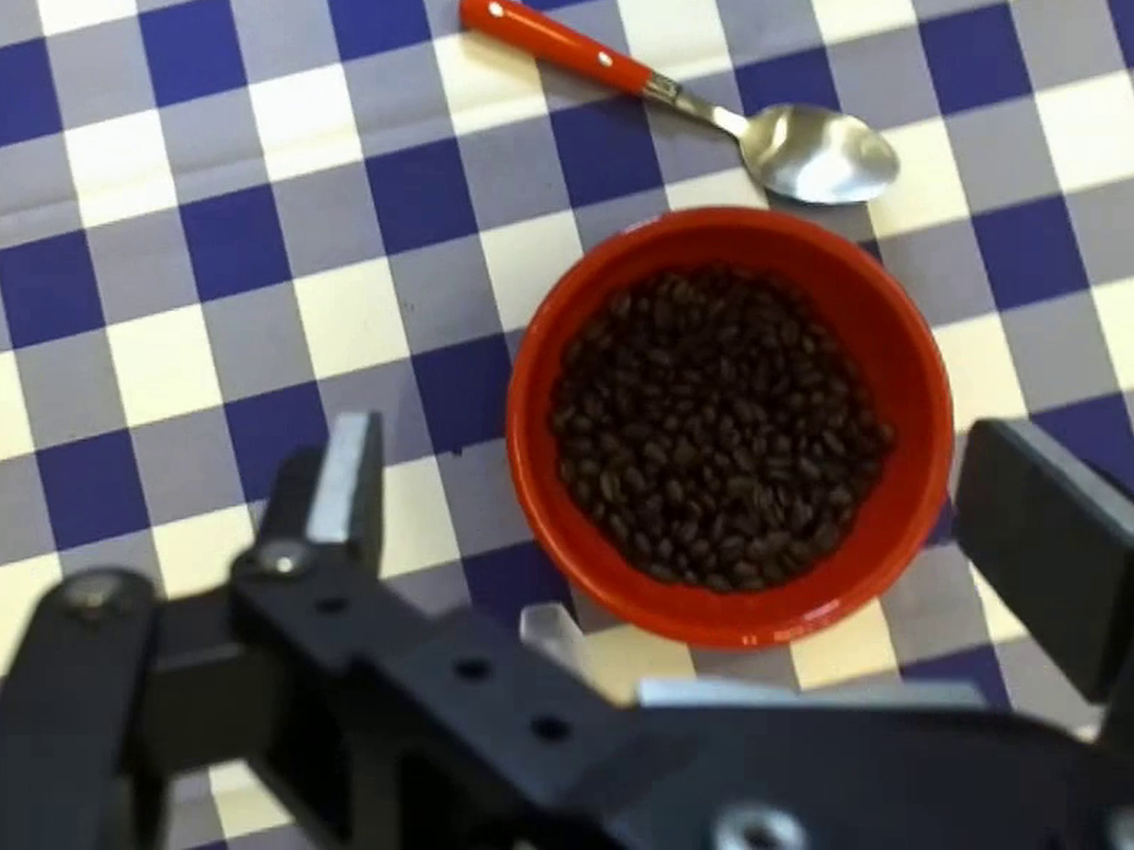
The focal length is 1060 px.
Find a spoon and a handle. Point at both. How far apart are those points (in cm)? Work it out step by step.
Spoon: pixel (816, 154), depth ~ 44.7 cm
Handle: pixel (497, 13), depth ~ 44.3 cm
Difference in the image plane ~ 14.8 cm
Depth difference = 44.7 - 44.3 = 0.4 cm
Straight-line distance = sqrt(difference in the image plane**2 + depth difference**2) = sqrt(14.8**2 + 0.4**2) = 14.8 cm
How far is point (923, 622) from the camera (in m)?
0.438
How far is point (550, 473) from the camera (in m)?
0.423
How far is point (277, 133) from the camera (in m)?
0.454
